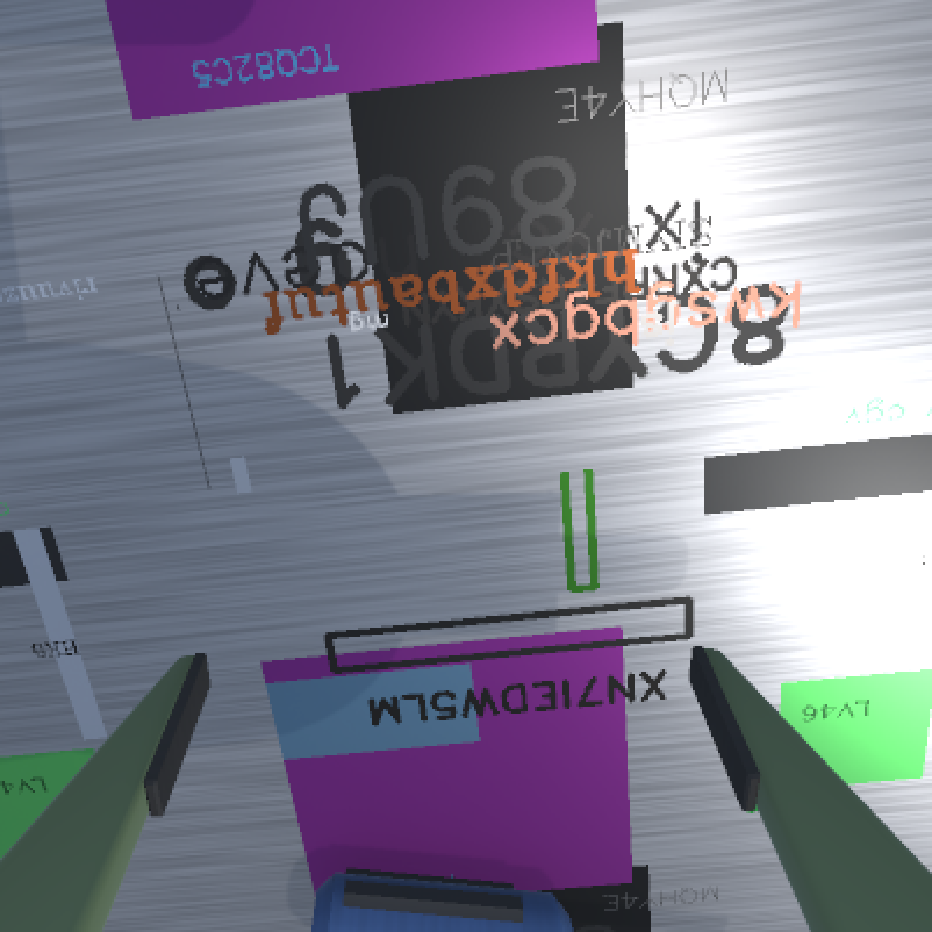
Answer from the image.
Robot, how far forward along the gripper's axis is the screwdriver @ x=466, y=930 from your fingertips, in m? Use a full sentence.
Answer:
The forward distance from the fingertips along the approach axis to the screwdriver @ x=466, y=930 is 0.007 meters.
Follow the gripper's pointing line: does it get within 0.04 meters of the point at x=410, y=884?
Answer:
no
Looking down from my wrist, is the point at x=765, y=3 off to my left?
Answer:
no
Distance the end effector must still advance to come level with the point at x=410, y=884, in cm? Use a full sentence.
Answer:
For the fingertips to be even with the point at x=410, y=884, the arm must advance 1.6 centimeters.
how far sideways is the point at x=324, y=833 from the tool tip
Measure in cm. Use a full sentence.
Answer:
The sideways correction needed to align the end effector with the point at x=324, y=833 is 2.3 centimeters left.
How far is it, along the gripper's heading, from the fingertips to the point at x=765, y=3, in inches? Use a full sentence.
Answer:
Along the tool axis, the point at x=765, y=3 sits beyond the tool tip by 0.9 inches.
